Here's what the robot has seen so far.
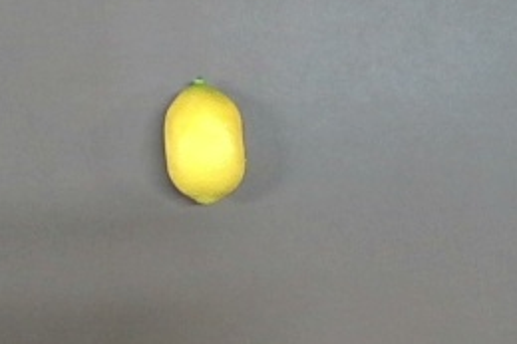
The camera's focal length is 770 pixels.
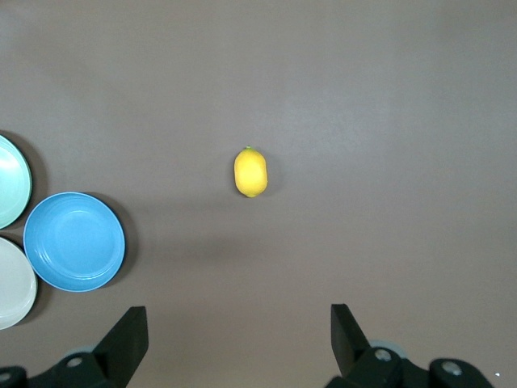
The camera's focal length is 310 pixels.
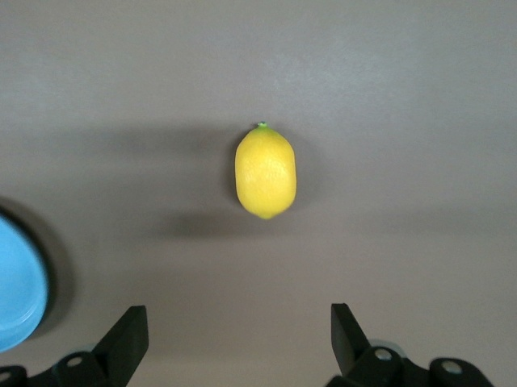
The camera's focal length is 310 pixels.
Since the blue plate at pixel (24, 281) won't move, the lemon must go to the left in the image to meet it.
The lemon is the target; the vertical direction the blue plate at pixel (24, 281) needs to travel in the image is up.
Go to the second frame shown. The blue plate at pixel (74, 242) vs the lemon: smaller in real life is the lemon.
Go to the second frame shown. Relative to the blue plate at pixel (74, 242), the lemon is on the right in the image.
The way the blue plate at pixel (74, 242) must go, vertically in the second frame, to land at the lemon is up.
